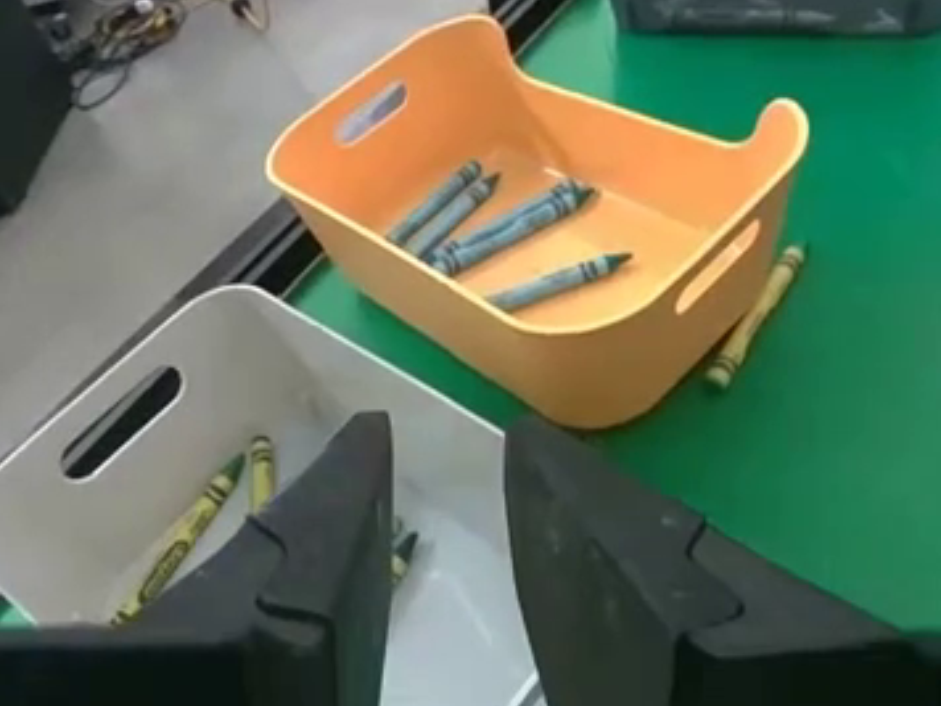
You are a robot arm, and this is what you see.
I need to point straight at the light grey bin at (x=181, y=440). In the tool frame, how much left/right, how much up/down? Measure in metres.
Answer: 0.089 to the left / 0.117 down
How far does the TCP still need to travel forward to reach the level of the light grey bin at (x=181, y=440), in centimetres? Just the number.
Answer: 21.1
